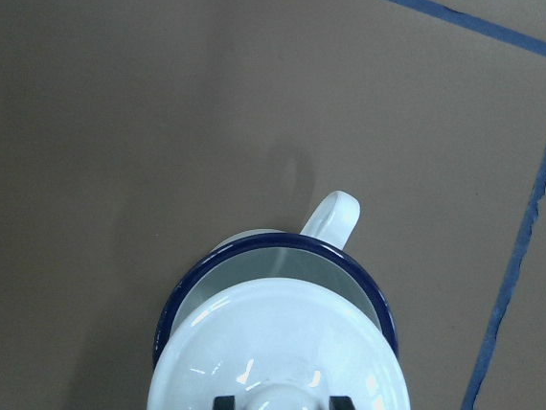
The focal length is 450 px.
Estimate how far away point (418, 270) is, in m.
0.301
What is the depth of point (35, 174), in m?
0.293
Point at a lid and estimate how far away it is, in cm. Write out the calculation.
Position in the image: (280, 342)
Edges: (168, 343), (387, 343)
Span in the image = 387 - 168 = 219 px
Physical span ~ 8.5 cm
Depth = focal length * physical span / span in the image = 450 * 8.5 / 219 = 17.5 cm
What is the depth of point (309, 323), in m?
0.167
